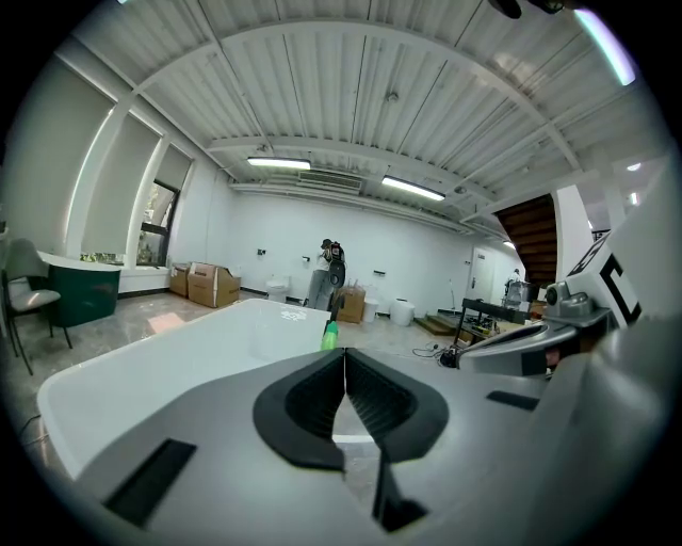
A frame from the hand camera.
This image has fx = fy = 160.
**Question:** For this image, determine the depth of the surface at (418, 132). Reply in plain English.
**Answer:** 1.57 m from the camera.

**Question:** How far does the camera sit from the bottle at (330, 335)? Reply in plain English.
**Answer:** It's 0.40 m away.

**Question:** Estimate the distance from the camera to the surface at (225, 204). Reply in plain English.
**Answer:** It's roughly 3.18 m from the lens.

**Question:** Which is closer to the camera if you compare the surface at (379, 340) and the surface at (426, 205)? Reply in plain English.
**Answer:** The surface at (379, 340) is the nearer one.

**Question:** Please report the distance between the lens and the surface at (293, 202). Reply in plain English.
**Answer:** The surface at (293, 202) sits about 3.56 m away.

